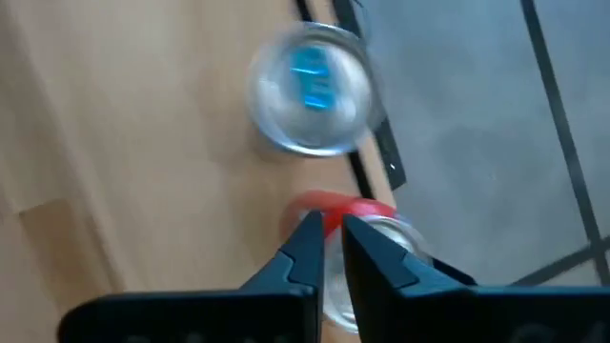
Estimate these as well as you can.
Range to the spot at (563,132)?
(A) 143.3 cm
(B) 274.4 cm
A
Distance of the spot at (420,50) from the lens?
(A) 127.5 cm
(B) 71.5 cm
A
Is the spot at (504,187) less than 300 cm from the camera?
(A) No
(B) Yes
B
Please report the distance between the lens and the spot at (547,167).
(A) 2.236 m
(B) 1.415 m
B
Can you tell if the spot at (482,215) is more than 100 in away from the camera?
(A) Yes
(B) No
B
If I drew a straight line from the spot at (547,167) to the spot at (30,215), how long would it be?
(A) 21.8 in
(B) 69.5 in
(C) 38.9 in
B
